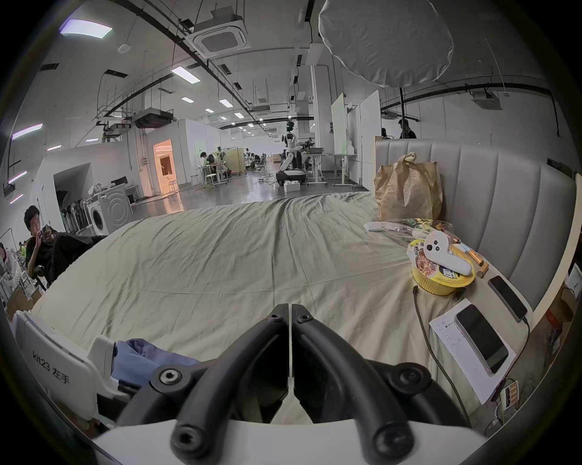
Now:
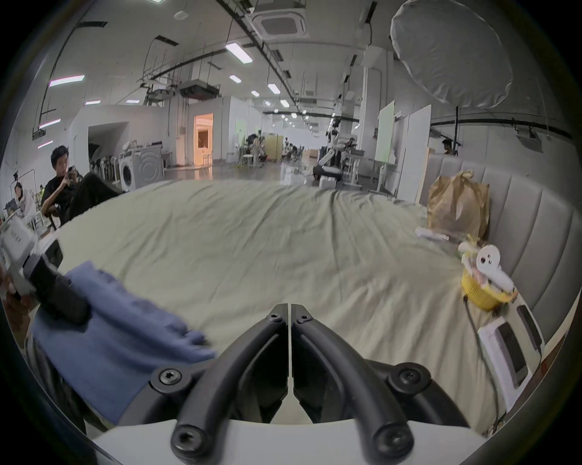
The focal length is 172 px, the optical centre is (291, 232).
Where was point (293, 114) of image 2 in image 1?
[250, 124]
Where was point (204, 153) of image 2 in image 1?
[169, 180]
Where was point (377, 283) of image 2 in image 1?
[311, 293]
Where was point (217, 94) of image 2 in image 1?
[171, 119]
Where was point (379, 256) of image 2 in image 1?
[317, 264]
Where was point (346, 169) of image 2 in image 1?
[309, 168]
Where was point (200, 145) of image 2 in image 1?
[164, 173]
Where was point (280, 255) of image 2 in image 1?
[224, 283]
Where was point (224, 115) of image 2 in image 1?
[182, 138]
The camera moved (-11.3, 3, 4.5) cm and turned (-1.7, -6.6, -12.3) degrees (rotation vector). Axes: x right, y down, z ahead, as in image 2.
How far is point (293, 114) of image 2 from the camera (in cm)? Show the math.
Same point in image 1: (250, 124)
Lens distortion: too large to triangulate
Depth ~ 597.9 cm
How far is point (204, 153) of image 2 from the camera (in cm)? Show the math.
Same point in image 1: (169, 180)
Lens distortion: too large to triangulate
Depth ~ 616.1 cm
